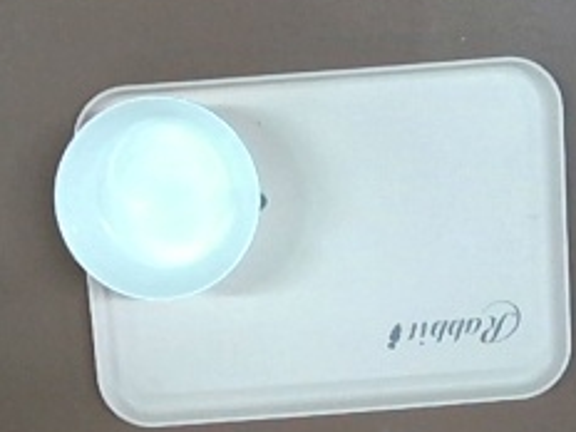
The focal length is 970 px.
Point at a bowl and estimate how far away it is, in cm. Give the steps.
Location: (160, 187)
Opposite edges: (55, 198), (259, 198)
Span in the image = 259 - 55 = 204 px
Physical span ≈ 11.8 cm
Distance from the camera = focal length · physical span / span in the image = 970 · 11.8 / 204 = 56.1 cm
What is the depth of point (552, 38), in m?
0.601
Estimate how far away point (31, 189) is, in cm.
61.1
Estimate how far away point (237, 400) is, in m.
0.628
